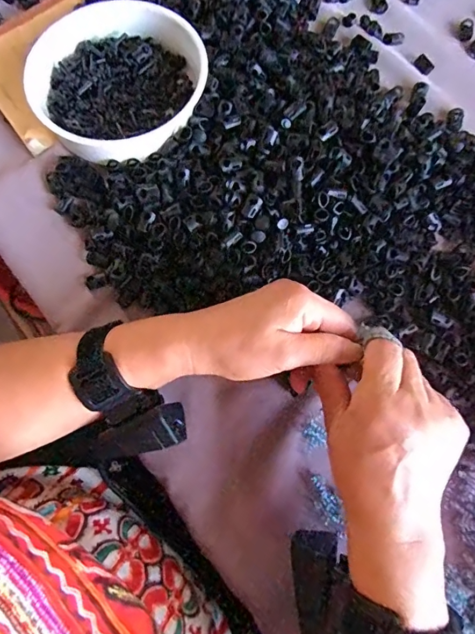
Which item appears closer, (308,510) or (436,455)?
(436,455)

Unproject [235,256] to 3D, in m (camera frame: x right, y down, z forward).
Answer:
(-0.003, -0.053, 0.357)

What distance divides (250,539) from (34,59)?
46.1cm

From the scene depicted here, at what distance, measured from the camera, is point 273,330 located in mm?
273

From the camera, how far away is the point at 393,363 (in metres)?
0.274

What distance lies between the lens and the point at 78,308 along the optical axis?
357mm

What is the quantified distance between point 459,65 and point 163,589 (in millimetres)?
562

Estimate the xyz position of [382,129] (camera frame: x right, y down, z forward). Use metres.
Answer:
(0.125, -0.164, 0.365)

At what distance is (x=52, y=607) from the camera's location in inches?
8.46

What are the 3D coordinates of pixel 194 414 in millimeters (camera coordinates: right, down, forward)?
(-37, 79, 347)

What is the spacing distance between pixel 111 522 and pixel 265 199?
29.3cm

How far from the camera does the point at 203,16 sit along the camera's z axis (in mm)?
408

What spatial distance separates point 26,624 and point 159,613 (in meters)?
0.129

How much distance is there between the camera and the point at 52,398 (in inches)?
11.31

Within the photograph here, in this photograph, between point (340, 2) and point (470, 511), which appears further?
point (340, 2)

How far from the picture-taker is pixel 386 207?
367 millimetres

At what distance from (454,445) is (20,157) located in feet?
1.426

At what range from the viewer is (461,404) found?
0.368m

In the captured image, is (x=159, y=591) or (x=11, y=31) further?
(x=11, y=31)

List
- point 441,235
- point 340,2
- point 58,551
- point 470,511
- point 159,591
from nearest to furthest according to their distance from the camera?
point 58,551, point 159,591, point 470,511, point 441,235, point 340,2

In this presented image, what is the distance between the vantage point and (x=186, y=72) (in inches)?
16.07

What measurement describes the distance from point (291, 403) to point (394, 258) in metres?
0.157

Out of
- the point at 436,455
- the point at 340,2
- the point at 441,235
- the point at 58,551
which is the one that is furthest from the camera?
the point at 340,2
